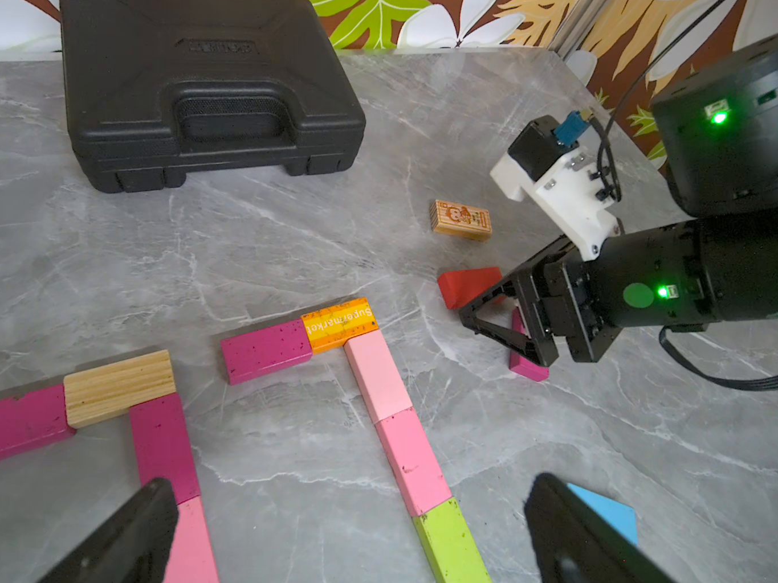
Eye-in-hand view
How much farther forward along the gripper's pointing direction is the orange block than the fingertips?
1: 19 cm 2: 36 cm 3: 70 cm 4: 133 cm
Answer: 1: 19 cm
